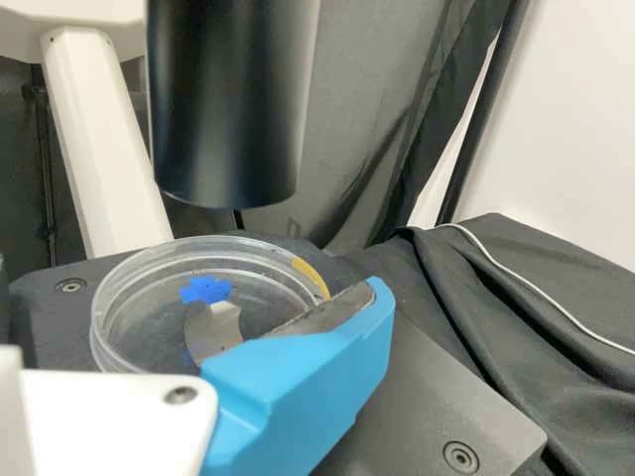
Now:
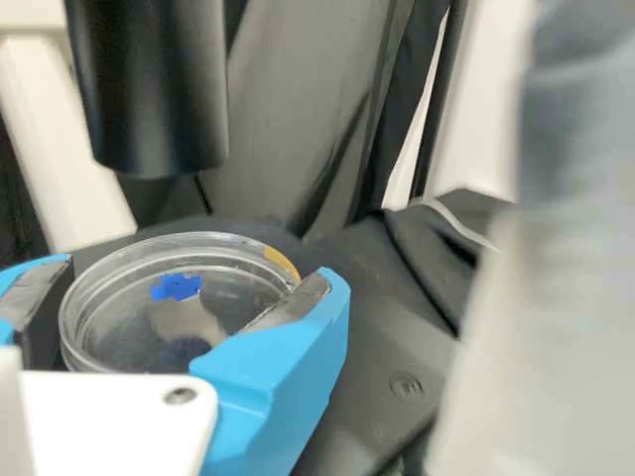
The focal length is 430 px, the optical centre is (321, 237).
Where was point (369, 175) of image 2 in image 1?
[398, 191]
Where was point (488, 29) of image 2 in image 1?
[538, 56]
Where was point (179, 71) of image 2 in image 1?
[259, 92]
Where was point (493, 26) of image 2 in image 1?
[544, 53]
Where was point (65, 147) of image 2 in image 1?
[112, 146]
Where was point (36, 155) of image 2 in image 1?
[81, 151]
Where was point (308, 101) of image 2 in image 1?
[345, 113]
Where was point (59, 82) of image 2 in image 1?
[111, 79]
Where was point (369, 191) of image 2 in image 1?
[397, 207]
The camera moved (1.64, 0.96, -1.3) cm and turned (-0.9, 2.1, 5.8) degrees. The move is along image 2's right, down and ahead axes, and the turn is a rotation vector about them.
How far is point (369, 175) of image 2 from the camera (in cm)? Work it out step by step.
In image 1: (398, 191)
Lens distortion: small
Corrected for the turn = (398, 191) rotated by (0.9, -2.1, -5.8) degrees = (377, 178)
Disparity in x = 377 - 369 = 8 px, too small to triangulate
Estimated depth ~ 103.4 cm
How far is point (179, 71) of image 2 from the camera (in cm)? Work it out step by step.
In image 1: (259, 92)
Lens distortion: small
Corrected for the turn = (259, 92) rotated by (0.9, -2.1, -5.8) degrees = (228, 91)
Disparity in x = 228 - 179 = 49 px
Pixels from centre = 228 - 321 = -93 px
Depth = (focal length * move right - pixels from centre * move ahead) / disparity = (430 * 1.64 - (-93) * (-1.3)) / 49 = (705.2 - 120.9) / 49 = 584.3 / 49 = 11.9 cm
